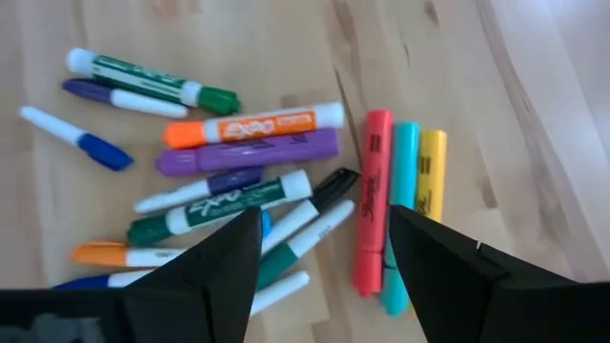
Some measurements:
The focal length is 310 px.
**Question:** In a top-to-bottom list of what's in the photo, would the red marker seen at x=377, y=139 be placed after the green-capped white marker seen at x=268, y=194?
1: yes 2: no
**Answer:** 2

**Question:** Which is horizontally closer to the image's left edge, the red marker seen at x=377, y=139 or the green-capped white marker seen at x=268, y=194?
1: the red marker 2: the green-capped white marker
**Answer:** 2

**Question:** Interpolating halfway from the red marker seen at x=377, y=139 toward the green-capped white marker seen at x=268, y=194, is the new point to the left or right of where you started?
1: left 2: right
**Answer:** 1

